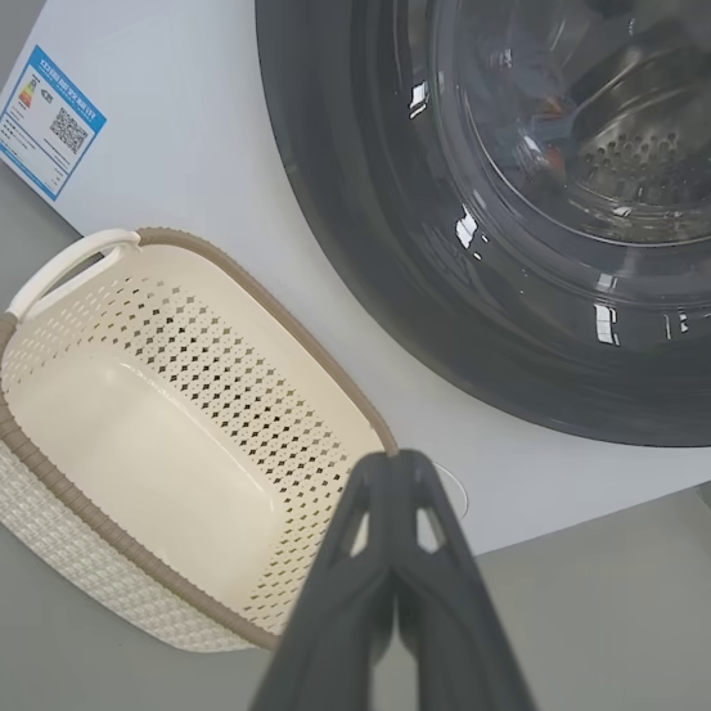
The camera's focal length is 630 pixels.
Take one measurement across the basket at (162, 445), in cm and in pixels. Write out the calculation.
Actual size ≈ 23.6 cm
Endpoints: (63, 575), (274, 301)
Size in the image = √((274 - 63)² + (575 - 301)²) = 346 px
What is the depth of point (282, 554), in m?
0.519
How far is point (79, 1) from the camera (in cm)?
40.5
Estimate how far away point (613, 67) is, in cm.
36.8
